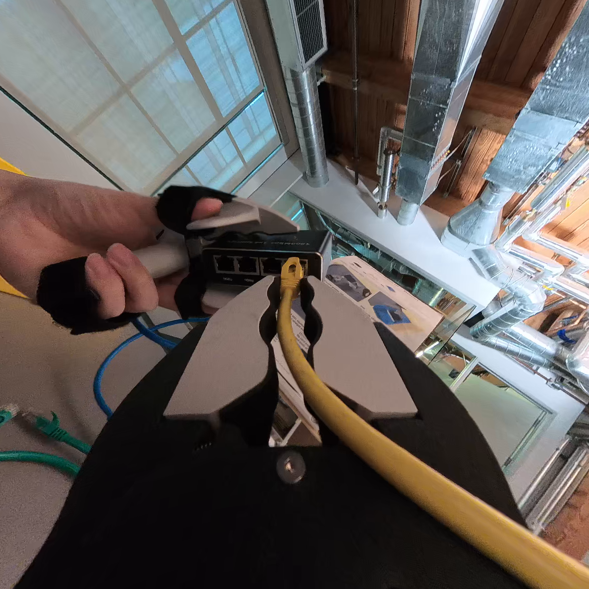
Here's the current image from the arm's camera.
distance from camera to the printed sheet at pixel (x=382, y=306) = 0.55 m
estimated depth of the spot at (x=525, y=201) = 2.48 m
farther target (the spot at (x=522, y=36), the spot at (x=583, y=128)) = the spot at (x=522, y=36)
